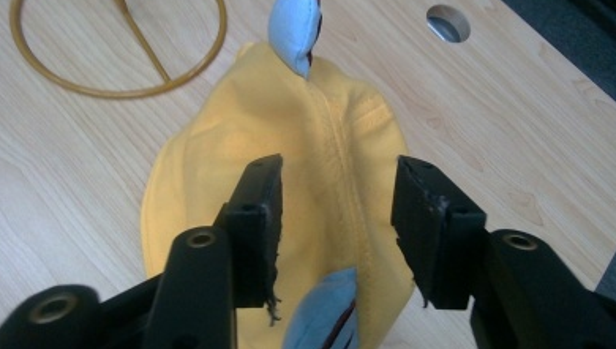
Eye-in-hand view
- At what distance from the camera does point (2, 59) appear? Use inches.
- approximately 9.6 in
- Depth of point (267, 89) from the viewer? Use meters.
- approximately 0.155 m
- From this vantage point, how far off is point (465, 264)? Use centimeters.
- approximately 7.6 cm
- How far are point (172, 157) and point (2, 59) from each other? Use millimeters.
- approximately 150 mm
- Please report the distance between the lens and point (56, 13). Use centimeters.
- approximately 26.4 cm
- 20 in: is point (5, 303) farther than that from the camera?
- no
